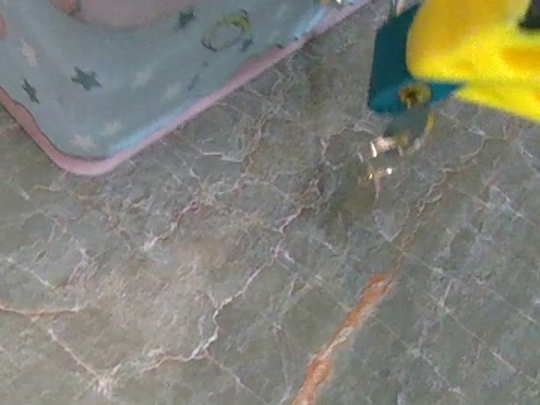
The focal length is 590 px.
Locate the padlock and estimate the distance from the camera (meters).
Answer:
[393, 72], 0.149 meters

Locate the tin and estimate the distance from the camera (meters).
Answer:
(107, 51), 0.119 meters

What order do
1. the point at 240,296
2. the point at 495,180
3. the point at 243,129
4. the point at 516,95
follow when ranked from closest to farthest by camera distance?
1. the point at 516,95
2. the point at 240,296
3. the point at 243,129
4. the point at 495,180

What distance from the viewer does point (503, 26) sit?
11.5cm

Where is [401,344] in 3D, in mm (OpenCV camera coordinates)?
(37, 41, 171)

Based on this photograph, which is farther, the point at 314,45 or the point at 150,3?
the point at 314,45

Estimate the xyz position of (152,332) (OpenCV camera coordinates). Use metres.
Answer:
(-0.030, 0.033, 0.147)

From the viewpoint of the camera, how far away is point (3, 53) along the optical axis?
0.137 meters

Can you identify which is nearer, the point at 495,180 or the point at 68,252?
the point at 68,252

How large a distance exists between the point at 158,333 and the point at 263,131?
7.5cm

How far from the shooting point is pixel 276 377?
6.05 inches

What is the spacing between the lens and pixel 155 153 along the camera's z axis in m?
0.173

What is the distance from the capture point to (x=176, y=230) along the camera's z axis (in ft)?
0.536

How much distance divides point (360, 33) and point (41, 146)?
0.126 metres

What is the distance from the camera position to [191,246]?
0.163 metres

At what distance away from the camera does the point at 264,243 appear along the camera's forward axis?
0.563 ft

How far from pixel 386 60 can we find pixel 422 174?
2.39 inches

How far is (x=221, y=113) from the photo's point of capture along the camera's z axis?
188mm

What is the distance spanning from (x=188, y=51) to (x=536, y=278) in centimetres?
13.4
